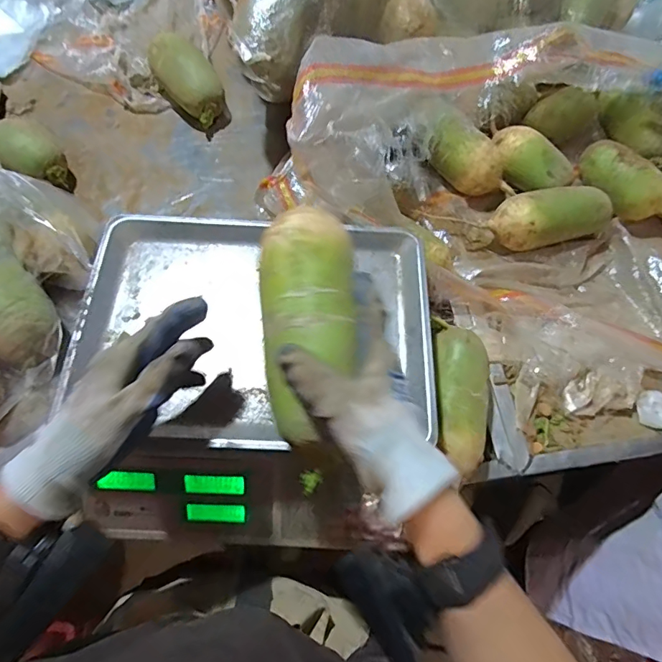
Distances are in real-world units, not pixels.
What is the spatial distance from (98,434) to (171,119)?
617 mm

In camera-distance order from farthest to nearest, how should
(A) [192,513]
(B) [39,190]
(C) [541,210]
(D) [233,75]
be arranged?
(D) [233,75] > (C) [541,210] > (B) [39,190] > (A) [192,513]

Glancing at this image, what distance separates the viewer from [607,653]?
1.107m

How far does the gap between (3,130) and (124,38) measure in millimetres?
308

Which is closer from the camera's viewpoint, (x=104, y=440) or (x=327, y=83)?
(x=104, y=440)

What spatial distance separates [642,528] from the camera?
0.569 metres

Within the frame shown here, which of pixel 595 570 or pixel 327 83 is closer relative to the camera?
pixel 327 83

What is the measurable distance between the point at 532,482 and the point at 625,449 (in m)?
0.900

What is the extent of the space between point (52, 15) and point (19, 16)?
7.0 centimetres

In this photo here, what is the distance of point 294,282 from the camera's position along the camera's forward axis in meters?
0.352

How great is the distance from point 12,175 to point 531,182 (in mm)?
653

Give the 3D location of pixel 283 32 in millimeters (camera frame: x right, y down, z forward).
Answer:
(-59, -371, 571)

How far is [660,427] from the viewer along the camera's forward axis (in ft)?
1.798

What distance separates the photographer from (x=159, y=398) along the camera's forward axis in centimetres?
30.2

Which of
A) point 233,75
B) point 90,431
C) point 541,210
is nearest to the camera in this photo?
point 90,431

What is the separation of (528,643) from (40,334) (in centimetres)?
53.9

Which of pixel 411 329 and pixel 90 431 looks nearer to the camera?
pixel 90 431

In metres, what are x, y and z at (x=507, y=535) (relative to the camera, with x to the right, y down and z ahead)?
(0.508, 0.589, 1.330)

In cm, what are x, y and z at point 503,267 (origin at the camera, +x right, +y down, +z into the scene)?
(22.7, -8.3, 60.7)

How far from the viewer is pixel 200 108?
27.62 inches

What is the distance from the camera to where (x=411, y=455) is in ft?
0.926

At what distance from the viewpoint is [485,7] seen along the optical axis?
0.650 m

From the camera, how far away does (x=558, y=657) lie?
256 millimetres
